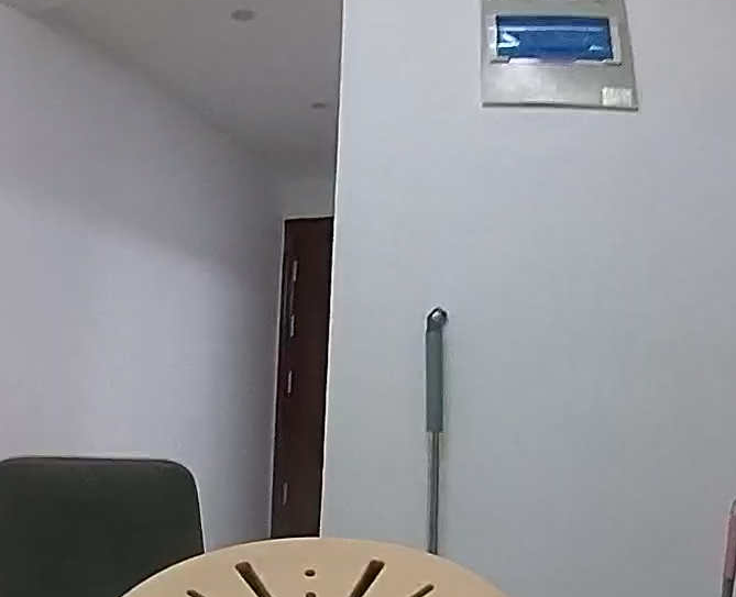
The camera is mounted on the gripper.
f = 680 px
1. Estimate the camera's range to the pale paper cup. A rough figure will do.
Pale paper cup not visible
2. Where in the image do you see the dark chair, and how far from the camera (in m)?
<92, 564>, 0.9 m
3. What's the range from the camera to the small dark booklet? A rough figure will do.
No small dark booklet in view
